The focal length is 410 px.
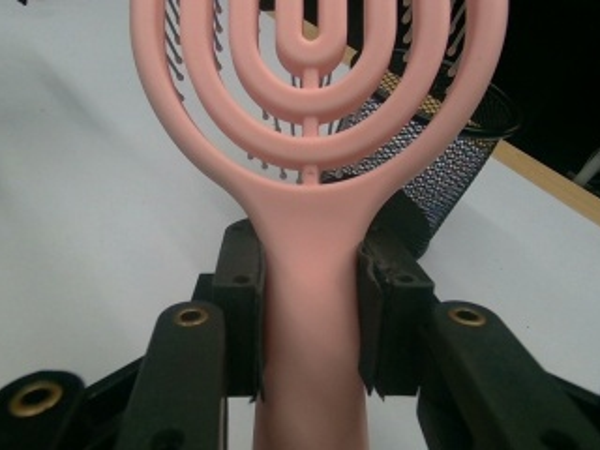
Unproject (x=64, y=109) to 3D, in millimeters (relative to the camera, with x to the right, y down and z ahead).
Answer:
(-172, -84, 283)

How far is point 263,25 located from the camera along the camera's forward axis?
51.1 centimetres

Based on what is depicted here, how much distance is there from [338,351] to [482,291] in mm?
211

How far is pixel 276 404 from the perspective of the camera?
0.256ft

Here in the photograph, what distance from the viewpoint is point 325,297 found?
3.01 inches

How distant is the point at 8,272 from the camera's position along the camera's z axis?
0.183 m

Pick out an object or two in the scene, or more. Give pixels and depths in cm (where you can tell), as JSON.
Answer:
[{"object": "pink hairbrush", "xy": [314, 141], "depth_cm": 7.5}, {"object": "black mesh cup", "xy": [435, 160]}]

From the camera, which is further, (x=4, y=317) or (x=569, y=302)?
(x=569, y=302)

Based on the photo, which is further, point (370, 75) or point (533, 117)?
point (533, 117)

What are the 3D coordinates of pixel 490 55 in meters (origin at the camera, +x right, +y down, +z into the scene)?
(0.032, -0.029, 0.071)

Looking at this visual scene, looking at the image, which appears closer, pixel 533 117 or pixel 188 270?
pixel 188 270

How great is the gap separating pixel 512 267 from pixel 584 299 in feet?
0.153

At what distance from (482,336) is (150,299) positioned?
0.546ft

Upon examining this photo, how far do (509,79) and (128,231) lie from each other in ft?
5.701

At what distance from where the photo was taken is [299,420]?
0.077 m

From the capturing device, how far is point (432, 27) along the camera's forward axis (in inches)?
2.82

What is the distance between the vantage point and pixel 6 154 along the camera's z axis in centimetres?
23.7

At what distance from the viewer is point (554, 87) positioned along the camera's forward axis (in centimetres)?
148.9
